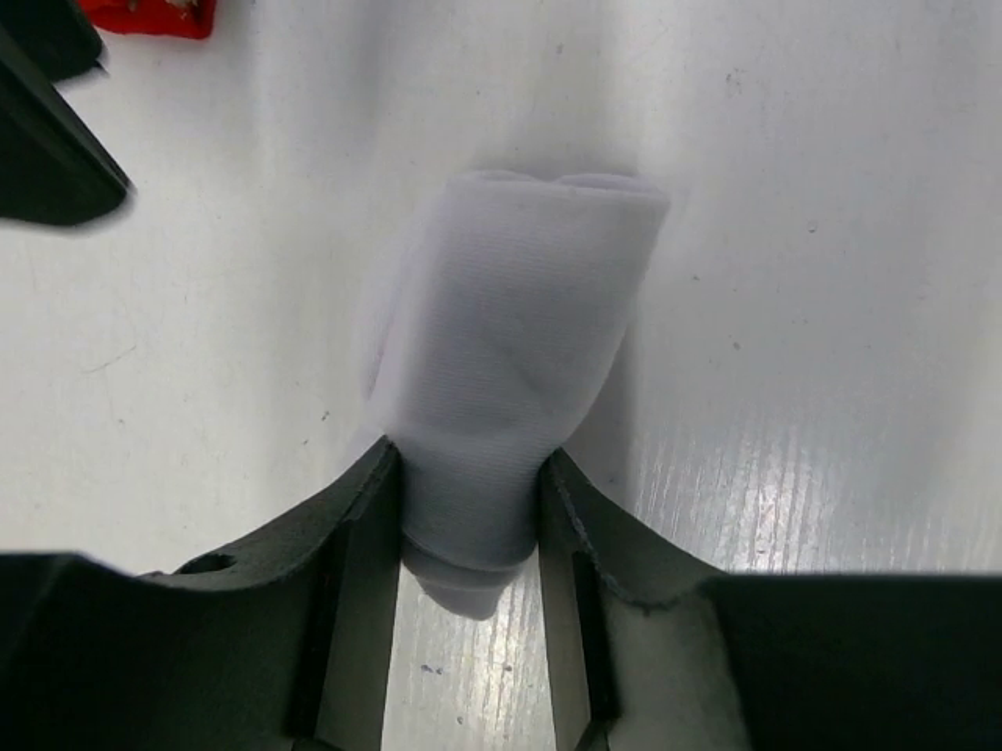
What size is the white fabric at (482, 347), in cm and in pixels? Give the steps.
Actual span ≈ 7.8 cm
Opposite edges: (404, 533), (552, 181)
Apparent span = √((552 - 404)² + (533 - 181)²) = 382 px
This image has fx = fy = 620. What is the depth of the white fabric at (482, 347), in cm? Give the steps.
Distance = focal length × actual span / apparent span = 620 × 7.8 / 382 = 12.7 cm
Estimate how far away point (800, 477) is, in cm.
14.7
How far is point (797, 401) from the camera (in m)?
0.146
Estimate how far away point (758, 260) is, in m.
0.145
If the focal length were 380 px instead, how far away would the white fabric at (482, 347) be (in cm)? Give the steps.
Distance = focal length × actual span / apparent span = 380 × 7.8 / 382 = 7.8 cm
